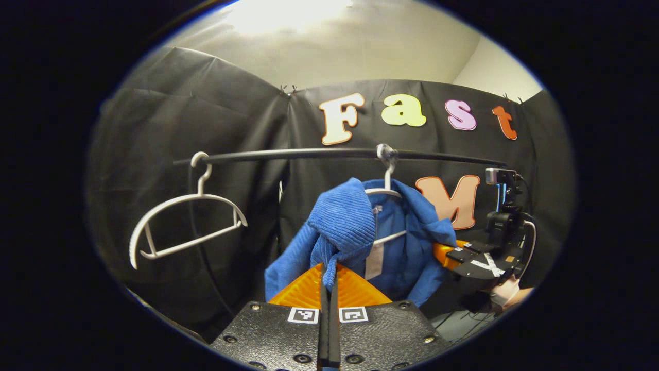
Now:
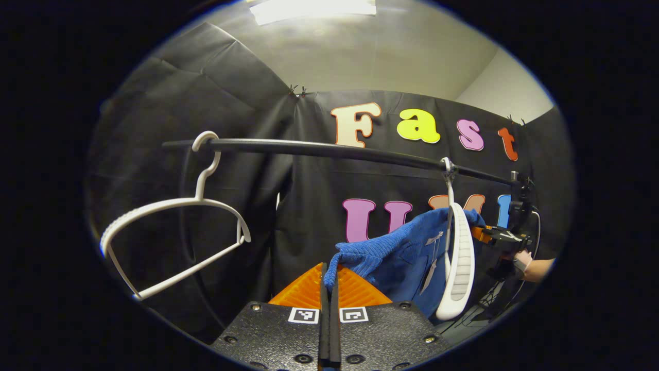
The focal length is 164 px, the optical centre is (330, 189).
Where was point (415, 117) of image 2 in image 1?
[399, 103]
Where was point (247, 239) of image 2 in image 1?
[244, 223]
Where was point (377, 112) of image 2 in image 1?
[360, 102]
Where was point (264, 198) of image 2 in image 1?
[266, 191]
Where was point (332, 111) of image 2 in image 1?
[320, 105]
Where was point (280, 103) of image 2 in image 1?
[272, 104]
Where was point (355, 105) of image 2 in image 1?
[340, 97]
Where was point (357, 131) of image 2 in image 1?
[344, 121]
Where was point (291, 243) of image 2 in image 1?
[295, 229]
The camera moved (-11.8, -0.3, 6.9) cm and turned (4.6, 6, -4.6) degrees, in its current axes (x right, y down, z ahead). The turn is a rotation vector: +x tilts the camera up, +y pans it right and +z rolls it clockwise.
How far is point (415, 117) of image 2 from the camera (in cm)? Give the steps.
In image 1: (399, 103)
Lens distortion: too large to triangulate
Estimated depth ~ 71.2 cm
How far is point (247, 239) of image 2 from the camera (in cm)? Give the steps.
In image 1: (244, 223)
Lens distortion: too large to triangulate
Estimated depth ~ 31.9 cm
